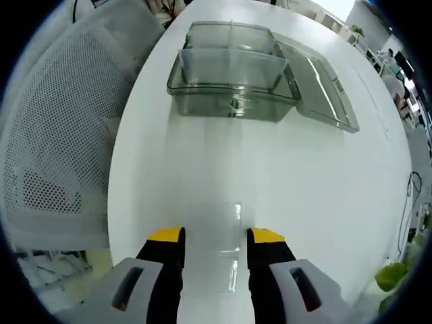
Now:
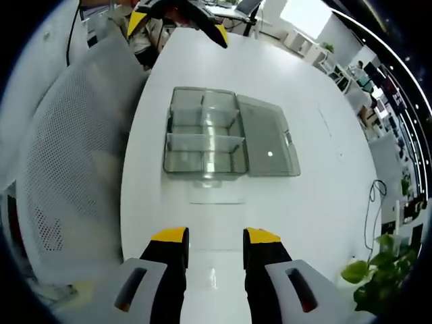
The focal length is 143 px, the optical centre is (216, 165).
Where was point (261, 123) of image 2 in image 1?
[304, 63]
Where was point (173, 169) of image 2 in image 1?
[188, 102]
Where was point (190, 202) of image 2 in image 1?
[209, 147]
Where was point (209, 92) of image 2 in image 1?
[237, 27]
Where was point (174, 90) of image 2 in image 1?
[193, 24]
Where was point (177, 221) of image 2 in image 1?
[184, 174]
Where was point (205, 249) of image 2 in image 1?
[224, 224]
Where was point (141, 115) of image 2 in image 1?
[157, 56]
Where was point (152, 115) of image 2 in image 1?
[169, 54]
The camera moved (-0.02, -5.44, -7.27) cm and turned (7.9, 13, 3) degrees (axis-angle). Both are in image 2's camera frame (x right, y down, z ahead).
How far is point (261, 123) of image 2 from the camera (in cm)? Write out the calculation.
In image 1: (304, 63)
Lens distortion: too large to triangulate
Depth by eye ≈ 25.9 cm
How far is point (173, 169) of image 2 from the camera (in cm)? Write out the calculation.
In image 1: (188, 102)
Lens distortion: too large to triangulate
Depth by eye ≈ 21.7 cm
